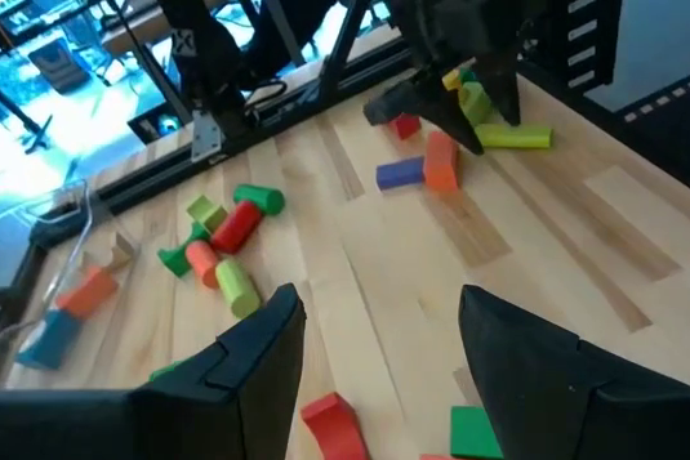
shift to point the jaws at the green block seen at (475, 445): Right 7.0 centimeters and down 15.1 centimeters
finger alignment to the orange-red block seen at (329, 416): Left 2.0 centimeters and down 16.1 centimeters
L/R of the orange block seen at (440, 148) w.r.t. gripper: Right
camera-to-green block seen at (475, 445) distance: 25.2 centimeters
the orange-red block seen at (329, 416) approach depth from the gripper tips: 13.2 centimeters
remaining gripper advance to the orange block seen at (440, 148): 32.9 centimeters
